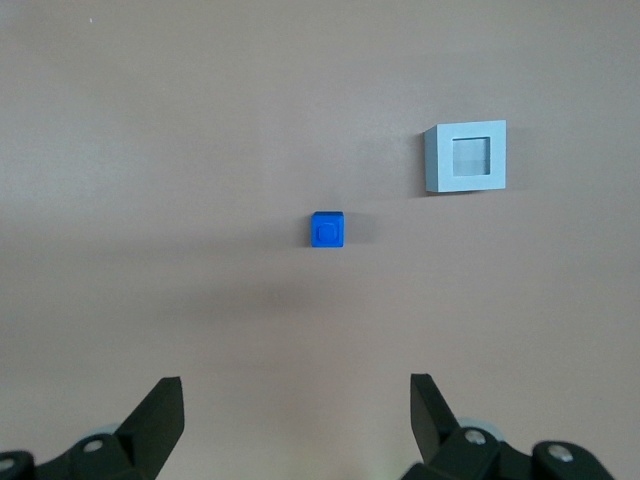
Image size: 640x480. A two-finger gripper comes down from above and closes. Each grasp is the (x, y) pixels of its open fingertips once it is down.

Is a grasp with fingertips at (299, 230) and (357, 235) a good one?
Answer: Yes

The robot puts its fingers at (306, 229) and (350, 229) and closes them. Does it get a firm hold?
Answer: Yes

